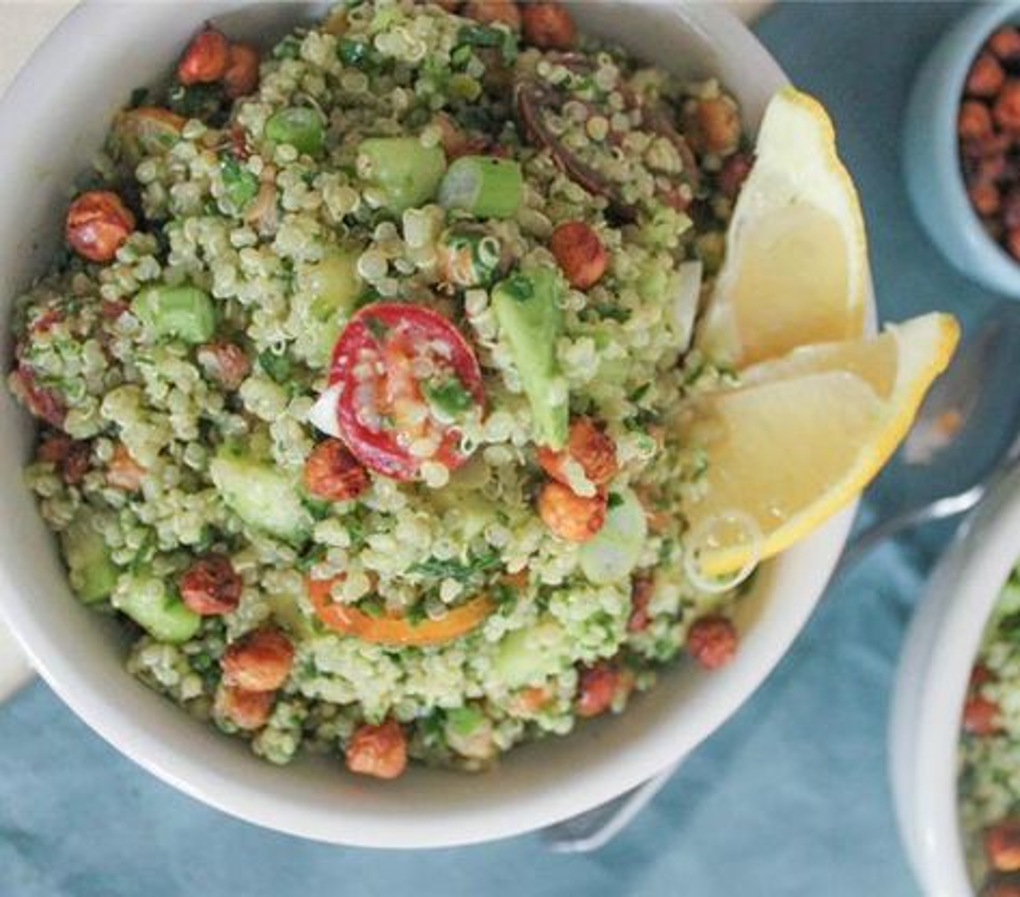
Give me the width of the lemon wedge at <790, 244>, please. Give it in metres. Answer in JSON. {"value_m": 0.024}
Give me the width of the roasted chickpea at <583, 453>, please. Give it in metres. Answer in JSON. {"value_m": 0.010}
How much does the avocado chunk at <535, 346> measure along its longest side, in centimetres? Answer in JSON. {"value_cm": 2.7}
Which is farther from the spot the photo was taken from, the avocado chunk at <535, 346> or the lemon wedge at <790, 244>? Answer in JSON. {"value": "lemon wedge"}
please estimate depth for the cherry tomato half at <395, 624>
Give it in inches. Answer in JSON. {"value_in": 15.9}
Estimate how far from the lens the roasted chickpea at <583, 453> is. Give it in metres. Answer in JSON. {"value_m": 0.387}
